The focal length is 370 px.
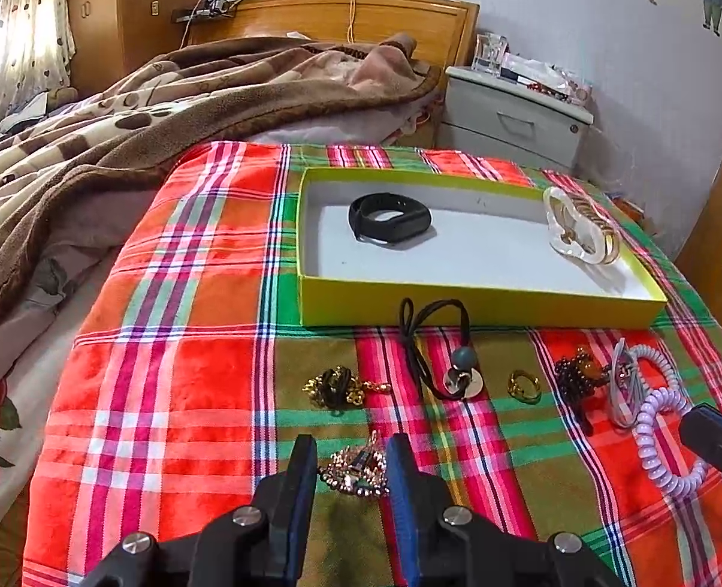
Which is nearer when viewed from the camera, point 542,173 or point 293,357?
point 293,357

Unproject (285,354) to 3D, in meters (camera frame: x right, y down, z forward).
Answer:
(-0.038, 0.031, 0.182)

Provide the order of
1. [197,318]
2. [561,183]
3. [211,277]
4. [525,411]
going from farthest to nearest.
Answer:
[561,183] > [211,277] > [197,318] > [525,411]

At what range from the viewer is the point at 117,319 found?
18.7 centimetres

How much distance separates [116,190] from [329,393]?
0.39m

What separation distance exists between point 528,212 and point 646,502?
10.74 inches

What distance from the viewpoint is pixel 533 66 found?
0.89m

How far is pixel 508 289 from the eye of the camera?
192 mm

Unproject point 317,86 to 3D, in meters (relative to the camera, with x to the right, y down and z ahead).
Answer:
(-0.081, -0.413, 0.645)

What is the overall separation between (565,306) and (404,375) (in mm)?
114

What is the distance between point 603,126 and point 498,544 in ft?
4.85

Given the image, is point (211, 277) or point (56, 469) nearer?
point (56, 469)

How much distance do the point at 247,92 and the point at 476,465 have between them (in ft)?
2.05

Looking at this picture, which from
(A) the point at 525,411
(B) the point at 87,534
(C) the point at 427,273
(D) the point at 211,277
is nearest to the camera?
(B) the point at 87,534

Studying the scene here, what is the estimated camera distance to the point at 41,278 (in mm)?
293

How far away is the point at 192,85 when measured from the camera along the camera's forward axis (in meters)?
0.83

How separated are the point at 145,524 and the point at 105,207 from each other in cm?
39.2

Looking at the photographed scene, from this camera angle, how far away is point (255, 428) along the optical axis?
15.0cm

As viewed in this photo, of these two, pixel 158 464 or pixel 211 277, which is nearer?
pixel 158 464

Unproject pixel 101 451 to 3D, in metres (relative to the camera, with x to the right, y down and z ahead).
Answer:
(-0.120, 0.068, 0.127)

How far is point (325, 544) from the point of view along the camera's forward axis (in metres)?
0.12

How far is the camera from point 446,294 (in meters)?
0.19

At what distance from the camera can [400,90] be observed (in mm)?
782
